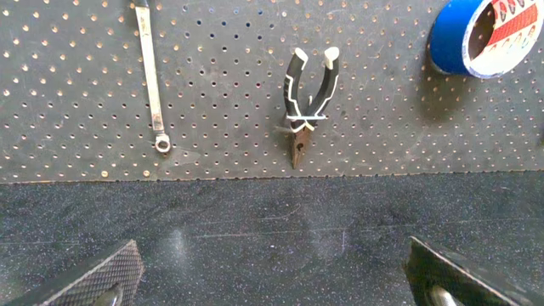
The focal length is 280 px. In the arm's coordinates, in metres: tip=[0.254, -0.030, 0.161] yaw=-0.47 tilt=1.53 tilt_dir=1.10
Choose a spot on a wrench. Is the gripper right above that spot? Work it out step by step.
Wrench: at (150, 76)
Spot straight below the gripper: below the picture
Offset right in the picture: about -0.142 m
Offset up in the picture: about 0.229 m
Picture right, in the arm's axes = (cos(yaw), sin(yaw)) = (cos(-0.47), sin(-0.47)) = (0.892, -0.453)
Picture up, in the arm's axes = (-sin(yaw), cos(yaw)) = (0.453, 0.892)
Move = offset right * picture right + offset up * picture up = -0.142 * (0.892, -0.453) + 0.229 * (0.453, 0.892) = (-0.023, 0.269) m
New position = tip + move = (0.254, -0.030) + (-0.023, 0.269) = (0.231, 0.239) m
Distance to move = sqrt((-0.023)^2 + 0.269^2) = 0.270 m
Lined up (within 0.02 m)? 0.270 >= 0.02, so no
